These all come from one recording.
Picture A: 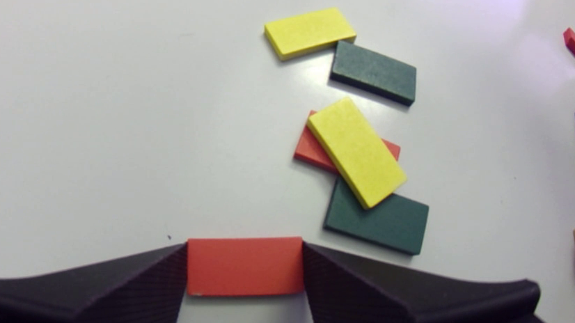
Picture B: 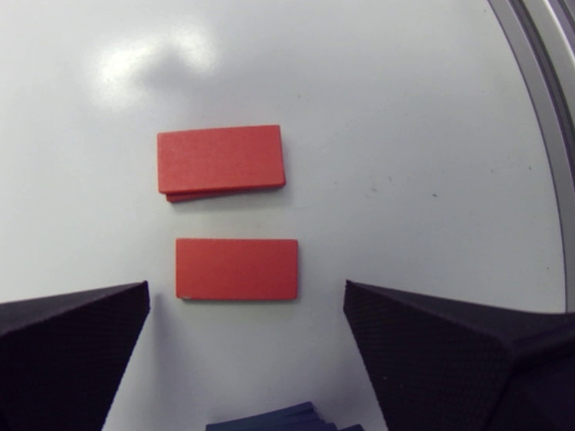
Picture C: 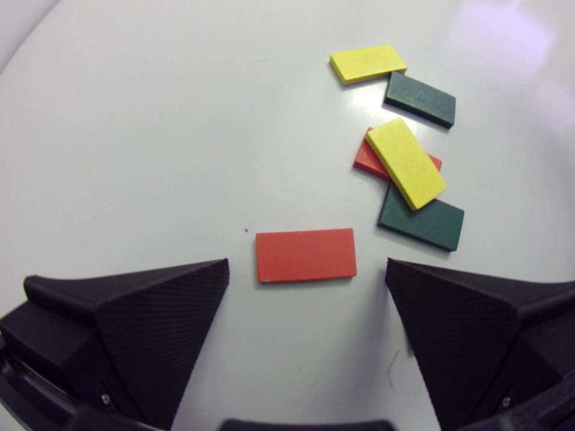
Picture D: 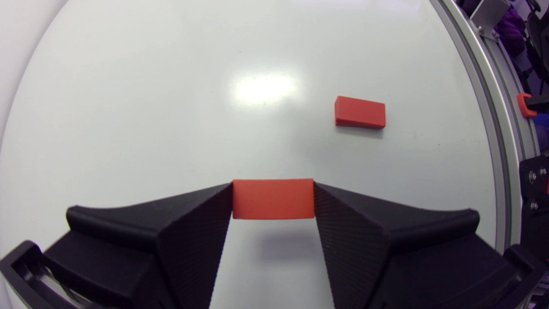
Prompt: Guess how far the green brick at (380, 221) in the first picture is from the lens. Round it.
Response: 12 cm

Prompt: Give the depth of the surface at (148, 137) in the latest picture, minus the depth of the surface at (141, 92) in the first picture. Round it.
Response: 5 cm

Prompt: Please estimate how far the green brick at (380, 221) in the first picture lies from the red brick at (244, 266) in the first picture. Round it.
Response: 6 cm

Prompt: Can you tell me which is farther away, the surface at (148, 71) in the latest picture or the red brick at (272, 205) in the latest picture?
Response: the surface at (148, 71) in the latest picture

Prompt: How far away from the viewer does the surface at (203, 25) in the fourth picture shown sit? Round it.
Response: 21 cm

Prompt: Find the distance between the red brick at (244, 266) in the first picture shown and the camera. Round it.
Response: 12 cm

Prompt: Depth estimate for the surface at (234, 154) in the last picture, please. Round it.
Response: 17 cm

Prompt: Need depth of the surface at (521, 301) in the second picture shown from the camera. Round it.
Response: 14 cm

